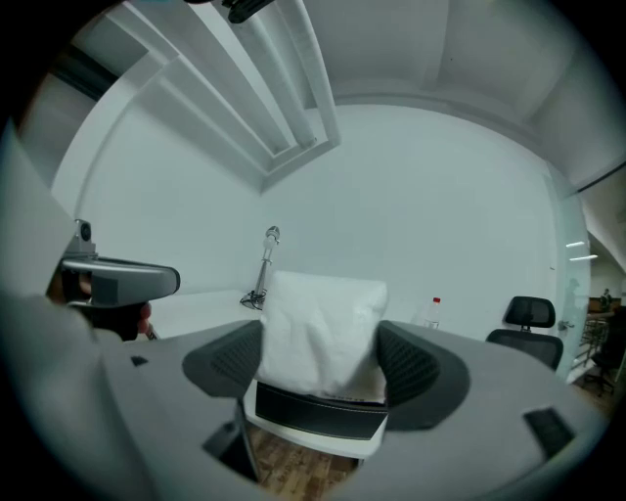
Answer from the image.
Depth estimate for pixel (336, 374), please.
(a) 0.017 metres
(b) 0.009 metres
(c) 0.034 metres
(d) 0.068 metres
(d)
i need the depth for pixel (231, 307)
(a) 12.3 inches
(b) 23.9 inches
(b)
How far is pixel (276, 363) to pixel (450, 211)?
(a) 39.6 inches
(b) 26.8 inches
(a)
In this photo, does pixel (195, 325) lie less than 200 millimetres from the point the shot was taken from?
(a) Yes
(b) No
(b)
